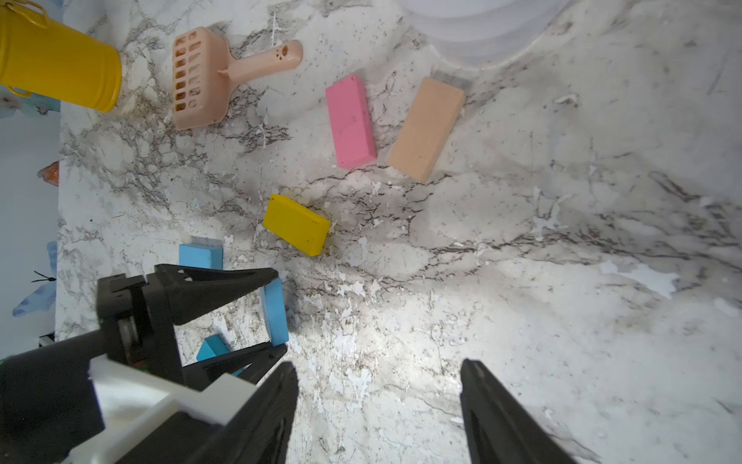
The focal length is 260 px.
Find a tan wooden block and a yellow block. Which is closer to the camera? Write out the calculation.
Tan wooden block: at (439, 100), depth ≈ 17.4 cm
Yellow block: at (297, 224), depth ≈ 22.3 cm
Depths: 17.4 < 22.3
Answer: tan wooden block
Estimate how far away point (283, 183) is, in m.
0.25
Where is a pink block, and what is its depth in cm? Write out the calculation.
Position in the image: (354, 147)
Edges: (331, 125), (370, 118)
Apparent span = √((370 − 331)² + (125 − 118)²) = 40 px
True span ≈ 3.2 cm
Distance from the camera = focal length × true span ÷ apparent span = 260 × 3.2 ÷ 40 = 20.8 cm
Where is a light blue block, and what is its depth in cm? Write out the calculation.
Position in the image: (271, 292)
Edges: (270, 282), (278, 345)
Apparent span = √((278 − 270)² + (345 − 282)²) = 64 px
True span ≈ 4.9 cm
Distance from the camera = focal length × true span ÷ apparent span = 260 × 4.9 ÷ 64 = 19.9 cm
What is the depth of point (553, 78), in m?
0.16
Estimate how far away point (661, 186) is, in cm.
13.9
